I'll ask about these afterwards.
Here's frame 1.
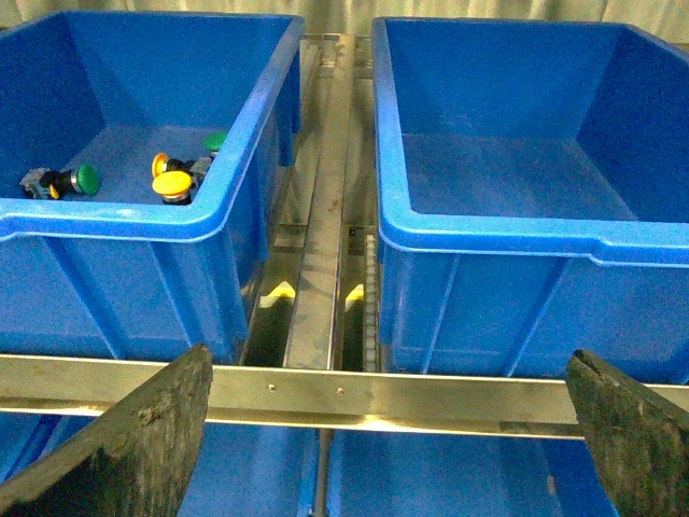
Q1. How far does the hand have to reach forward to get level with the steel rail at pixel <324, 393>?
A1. Around 6.4 in

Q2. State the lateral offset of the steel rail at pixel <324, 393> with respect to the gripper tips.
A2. Left by 1.0 in

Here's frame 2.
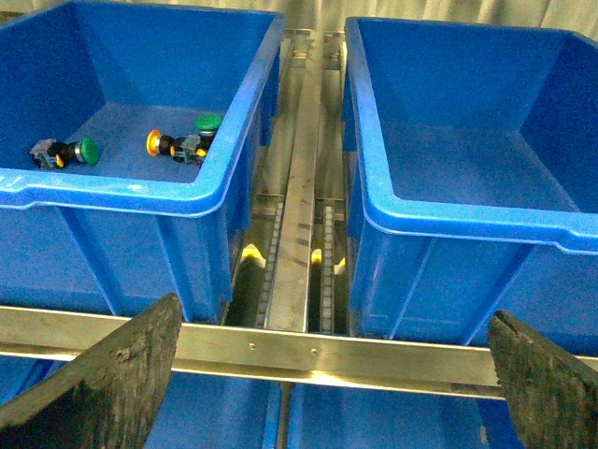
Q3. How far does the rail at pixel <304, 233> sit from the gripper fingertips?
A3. Around 12.2 in

